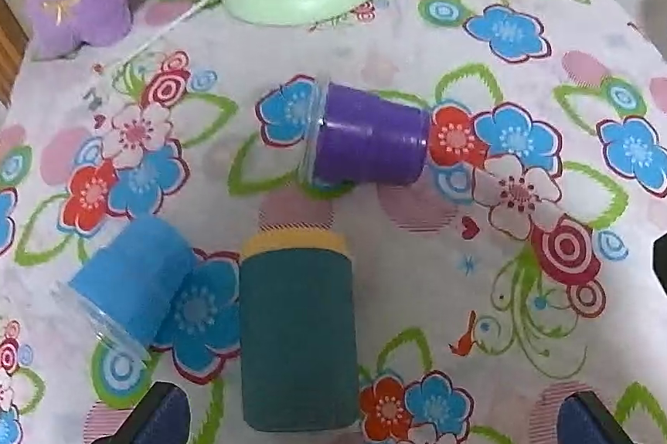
Operator: Which direction should a lid resting on the blue cup at 127,286 be shifted in the image to cover the purple cup at 363,136 instead, left or right?
Robot: right
Operator: Which horizontal direction in the image must a gripper holding the blue cup at 127,286 go to deliver it to the purple cup at 363,136, left or right?
Robot: right
Operator: Once the picture is rotated 180 degrees, which would have the larger top-origin y pixel value, the blue cup at 127,286 or the purple cup at 363,136?
Robot: the purple cup
